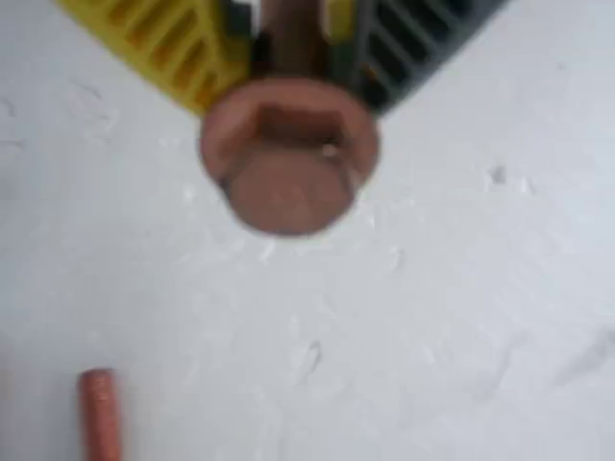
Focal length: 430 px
Seen from the camera, the point at (221, 217) lies at a depth of 254 mm.
Looking through the camera, the point at (90, 50) is about 248 mm away.
The real-world distance between the point at (374, 188) and the point at (363, 204) is approximately 11 mm.
In camera coordinates, the point at (374, 188) has a depth of 248 mm.
The camera sees the point at (191, 167) at a depth of 252 mm.
